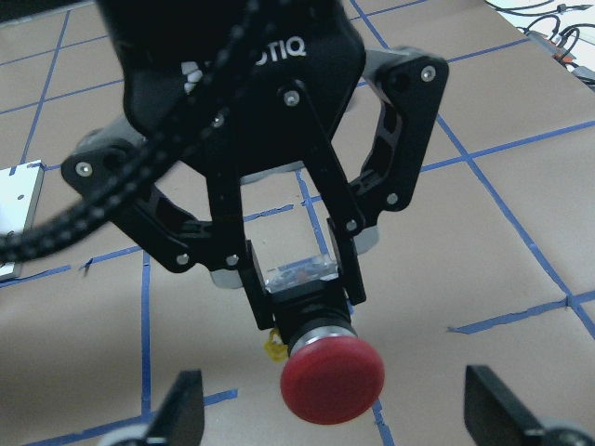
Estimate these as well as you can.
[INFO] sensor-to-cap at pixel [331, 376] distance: 158 millimetres
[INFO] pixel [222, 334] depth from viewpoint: 508 millimetres
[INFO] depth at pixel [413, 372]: 447 millimetres
